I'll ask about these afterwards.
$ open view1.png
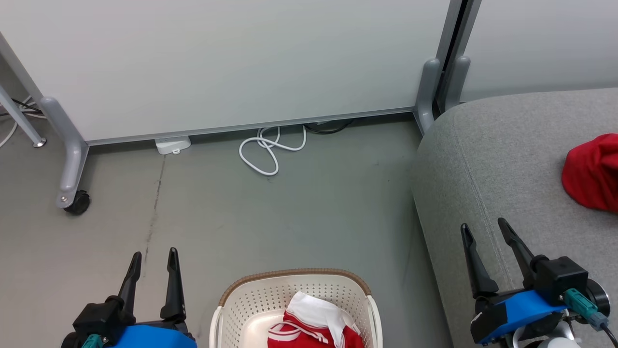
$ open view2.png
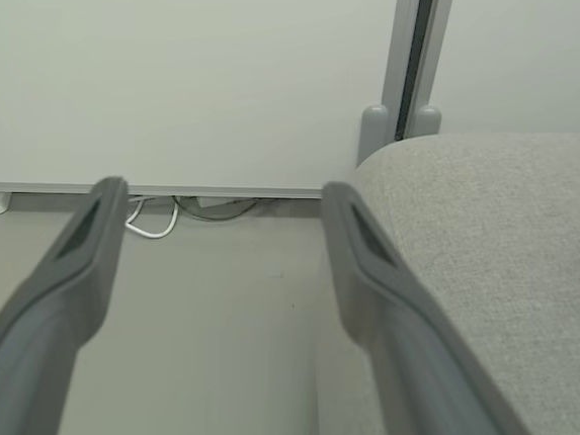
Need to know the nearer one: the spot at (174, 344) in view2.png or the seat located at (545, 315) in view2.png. The seat located at (545, 315) in view2.png.
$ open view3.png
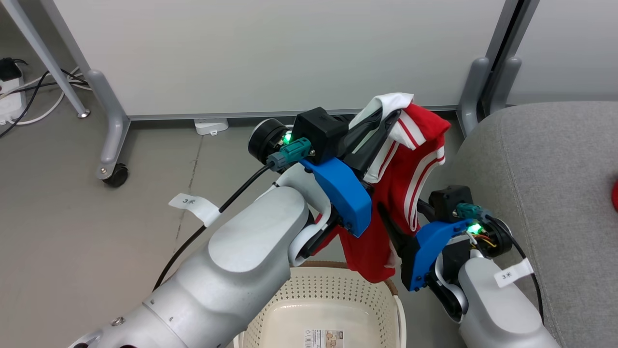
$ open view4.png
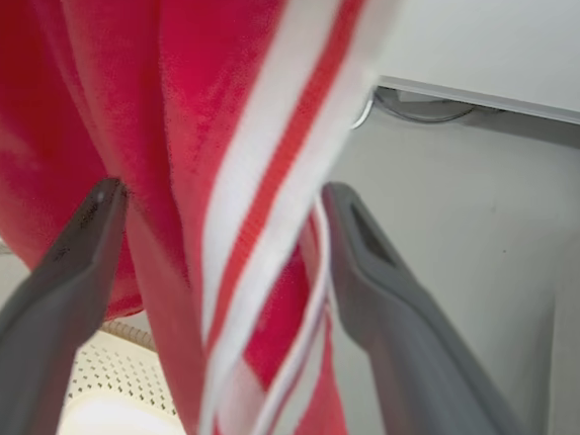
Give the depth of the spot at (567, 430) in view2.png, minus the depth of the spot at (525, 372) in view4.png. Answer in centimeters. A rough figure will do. -32 cm.
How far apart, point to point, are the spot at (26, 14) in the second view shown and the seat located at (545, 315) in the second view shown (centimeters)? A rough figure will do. 72 cm.
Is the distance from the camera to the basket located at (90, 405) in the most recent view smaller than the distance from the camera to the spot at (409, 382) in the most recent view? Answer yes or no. No.
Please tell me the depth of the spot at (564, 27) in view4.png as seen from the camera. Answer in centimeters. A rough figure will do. 59 cm.
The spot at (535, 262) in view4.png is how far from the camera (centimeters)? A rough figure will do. 64 cm.
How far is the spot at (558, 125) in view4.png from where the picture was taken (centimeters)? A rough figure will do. 77 cm.
